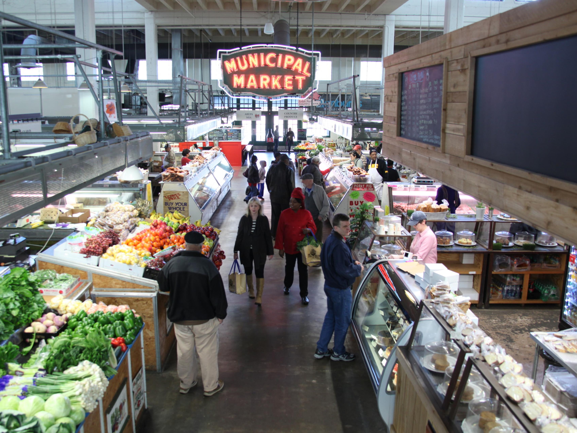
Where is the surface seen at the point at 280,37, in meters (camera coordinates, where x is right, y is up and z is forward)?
(-0.26, 5.77, 15.18)

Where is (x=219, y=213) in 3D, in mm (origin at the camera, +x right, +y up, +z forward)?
(-1944, 84, 13137)

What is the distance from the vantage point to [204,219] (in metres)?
10.7

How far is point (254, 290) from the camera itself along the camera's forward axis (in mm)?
7805

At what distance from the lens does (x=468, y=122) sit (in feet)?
10.7

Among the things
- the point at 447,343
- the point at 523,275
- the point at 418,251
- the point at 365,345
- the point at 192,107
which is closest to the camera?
the point at 447,343

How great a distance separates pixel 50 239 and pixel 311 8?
1404 centimetres

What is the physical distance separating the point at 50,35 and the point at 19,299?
64.7ft

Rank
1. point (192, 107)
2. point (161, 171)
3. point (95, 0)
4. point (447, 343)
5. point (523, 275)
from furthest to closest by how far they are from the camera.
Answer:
point (192, 107), point (95, 0), point (161, 171), point (523, 275), point (447, 343)

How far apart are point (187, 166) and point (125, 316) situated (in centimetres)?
833

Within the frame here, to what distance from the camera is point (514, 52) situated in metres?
2.77

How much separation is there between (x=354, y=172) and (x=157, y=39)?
54.6 feet

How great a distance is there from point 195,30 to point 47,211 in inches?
705

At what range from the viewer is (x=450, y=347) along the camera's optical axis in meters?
3.49

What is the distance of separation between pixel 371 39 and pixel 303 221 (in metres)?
21.1

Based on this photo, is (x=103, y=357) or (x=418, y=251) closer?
(x=103, y=357)

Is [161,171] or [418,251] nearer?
[418,251]

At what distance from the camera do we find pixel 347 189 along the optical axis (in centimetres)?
1050

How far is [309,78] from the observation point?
10.1m

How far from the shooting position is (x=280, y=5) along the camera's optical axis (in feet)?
47.8

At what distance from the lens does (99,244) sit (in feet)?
18.4

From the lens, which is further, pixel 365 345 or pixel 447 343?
pixel 365 345

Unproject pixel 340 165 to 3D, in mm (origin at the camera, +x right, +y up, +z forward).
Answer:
(1507, 1468, 13642)
